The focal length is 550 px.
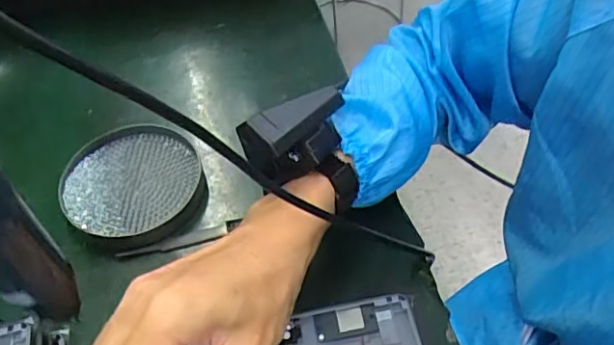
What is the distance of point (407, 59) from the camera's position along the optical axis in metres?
0.40

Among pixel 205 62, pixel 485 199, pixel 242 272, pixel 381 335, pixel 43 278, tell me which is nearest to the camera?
pixel 43 278

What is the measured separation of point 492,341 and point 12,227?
417mm

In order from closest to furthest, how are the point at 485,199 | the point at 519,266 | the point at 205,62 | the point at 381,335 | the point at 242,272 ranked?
1. the point at 242,272
2. the point at 381,335
3. the point at 519,266
4. the point at 205,62
5. the point at 485,199

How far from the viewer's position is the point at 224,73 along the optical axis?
0.55m

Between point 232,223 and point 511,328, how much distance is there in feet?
0.87

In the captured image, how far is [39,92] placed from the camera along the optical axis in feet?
1.76

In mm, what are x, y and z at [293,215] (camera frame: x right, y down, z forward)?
(-8, 25, 326)

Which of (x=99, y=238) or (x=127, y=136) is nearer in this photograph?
(x=99, y=238)

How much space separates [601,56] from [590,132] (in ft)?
0.15

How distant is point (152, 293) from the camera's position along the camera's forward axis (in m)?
0.27

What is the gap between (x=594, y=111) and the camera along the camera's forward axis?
299 millimetres

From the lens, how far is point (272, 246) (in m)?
0.31

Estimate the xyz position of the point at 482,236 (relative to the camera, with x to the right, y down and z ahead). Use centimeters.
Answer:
(42.0, 15.4, 131.7)

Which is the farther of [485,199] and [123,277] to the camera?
[485,199]

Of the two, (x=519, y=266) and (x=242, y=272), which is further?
(x=519, y=266)

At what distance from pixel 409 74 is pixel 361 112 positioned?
0.05m

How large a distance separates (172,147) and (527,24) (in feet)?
1.00

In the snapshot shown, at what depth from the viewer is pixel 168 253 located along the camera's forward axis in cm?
42.8

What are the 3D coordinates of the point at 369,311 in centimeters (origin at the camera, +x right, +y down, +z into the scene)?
(4.1, 9.3, 36.5)

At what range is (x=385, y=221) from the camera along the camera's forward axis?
0.43 meters

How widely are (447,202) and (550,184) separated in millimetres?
964

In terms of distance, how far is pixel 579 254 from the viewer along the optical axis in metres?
0.34
